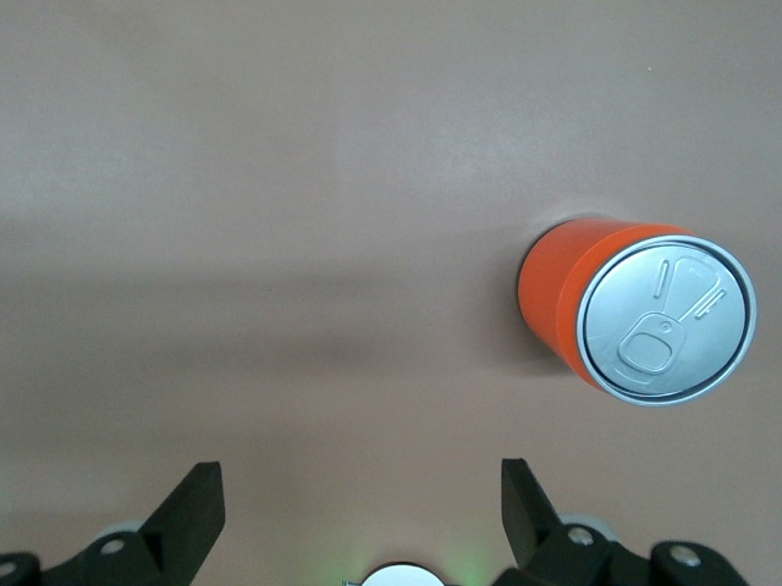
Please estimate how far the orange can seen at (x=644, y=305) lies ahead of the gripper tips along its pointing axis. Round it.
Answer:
11 in.
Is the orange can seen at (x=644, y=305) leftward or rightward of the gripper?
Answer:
Pretty sure it's right.
